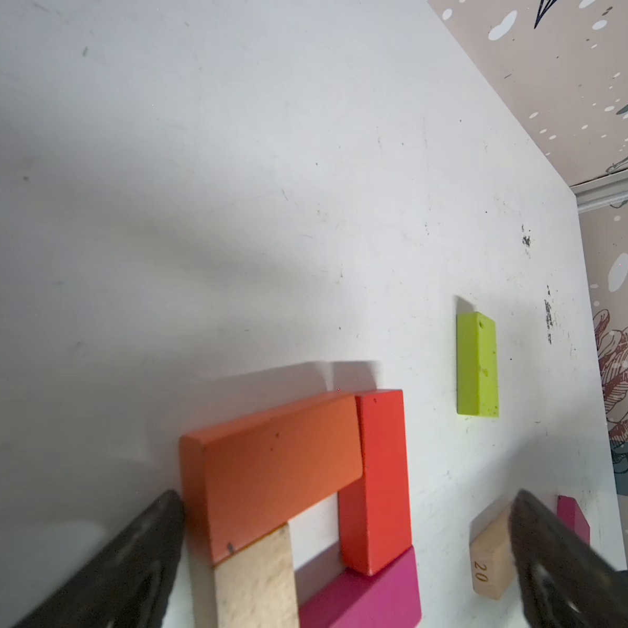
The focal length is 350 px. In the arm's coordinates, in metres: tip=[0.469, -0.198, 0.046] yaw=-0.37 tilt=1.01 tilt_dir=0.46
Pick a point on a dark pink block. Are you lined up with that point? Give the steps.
Dark pink block: pixel (378, 600)
Where the gripper would land if lowered straight down: (294, 491)
Error right in the picture: about 0.040 m
Error up in the picture: about -0.043 m
Picture right, in the arm's axes = (cos(yaw), sin(yaw)) = (cos(-0.37), sin(-0.37)) = (0.932, -0.362)
Picture up, in the arm's axes = (-sin(yaw), cos(yaw)) = (0.362, 0.932)
Move = error right * picture right + error up * picture up = 0.040 * (0.932, -0.362) + (-0.043) * (0.362, 0.932) = (0.022, -0.055) m
Goal = tip + move = (0.469, -0.198) + (0.022, -0.055) = (0.491, -0.253) m
Length of the move = sqrt(0.022^2 + (-0.055)^2) = 0.059 m
Lined up (within 0.02 m)? 0.059 >= 0.02, so no
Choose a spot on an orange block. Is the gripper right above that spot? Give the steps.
Orange block: pixel (262, 465)
Where the gripper would land if lowered straight down: (294, 491)
Error right in the picture: about -0.012 m
Error up in the picture: about 0.009 m
Picture right, in the arm's axes = (cos(yaw), sin(yaw)) = (cos(-0.37), sin(-0.37)) = (0.932, -0.362)
Picture up, in the arm's axes = (-sin(yaw), cos(yaw)) = (0.362, 0.932)
Move = error right * picture right + error up * picture up = -0.012 * (0.932, -0.362) + 0.009 * (0.362, 0.932) = (-0.008, 0.013) m
Goal = tip + move = (0.469, -0.198) + (-0.008, 0.013) = (0.461, -0.185) m
Length of the move = sqrt((-0.008)^2 + 0.013^2) = 0.015 m
Lined up (within 0.02 m)? 0.015 < 0.02, so yes
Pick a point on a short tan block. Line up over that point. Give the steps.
Short tan block: pixel (493, 568)
Where the gripper would land if lowered straight down: (294, 491)
Error right in the picture: about 0.148 m
Error up in the picture: about -0.067 m
Picture right, in the arm's axes = (cos(yaw), sin(yaw)) = (cos(-0.37), sin(-0.37)) = (0.932, -0.362)
Picture up, in the arm's axes = (-sin(yaw), cos(yaw)) = (0.362, 0.932)
Move = error right * picture right + error up * picture up = 0.148 * (0.932, -0.362) + (-0.067) * (0.362, 0.932) = (0.114, -0.116) m
Goal = tip + move = (0.469, -0.198) + (0.114, -0.116) = (0.583, -0.314) m
Length of the move = sqrt(0.114^2 + (-0.116)^2) = 0.163 m
Lined up already (within 0.02 m)? 0.163 >= 0.02, so no
